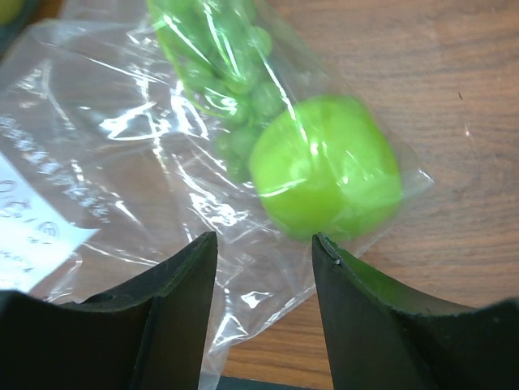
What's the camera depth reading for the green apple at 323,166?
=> I'd estimate 14 centimeters.
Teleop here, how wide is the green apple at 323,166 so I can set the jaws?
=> Something like 7 centimeters.
